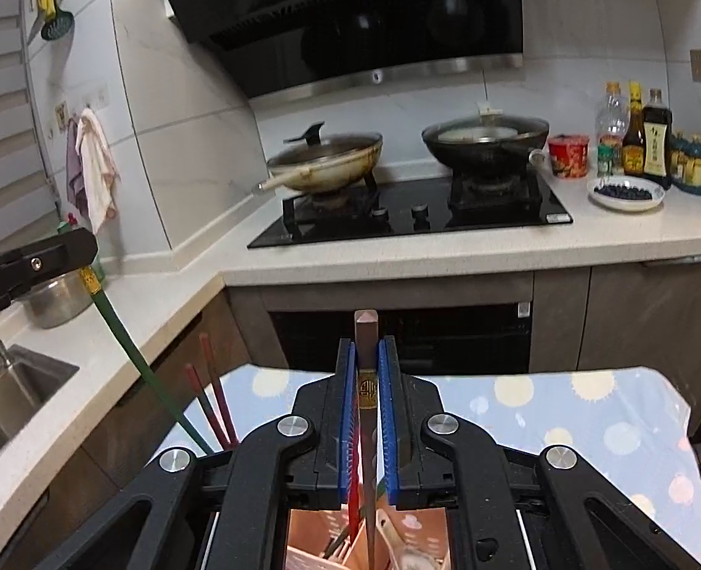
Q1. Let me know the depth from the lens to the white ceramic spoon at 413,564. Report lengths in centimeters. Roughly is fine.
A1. It's 26 cm away.

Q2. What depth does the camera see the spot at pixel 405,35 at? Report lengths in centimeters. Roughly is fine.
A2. Roughly 89 cm.

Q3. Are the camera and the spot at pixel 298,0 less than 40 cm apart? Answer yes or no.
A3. No

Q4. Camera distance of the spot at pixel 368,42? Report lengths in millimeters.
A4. 928 mm.

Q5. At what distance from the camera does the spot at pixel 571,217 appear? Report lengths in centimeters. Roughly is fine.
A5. 69 cm.

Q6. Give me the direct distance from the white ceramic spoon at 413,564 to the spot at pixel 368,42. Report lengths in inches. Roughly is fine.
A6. 45 in

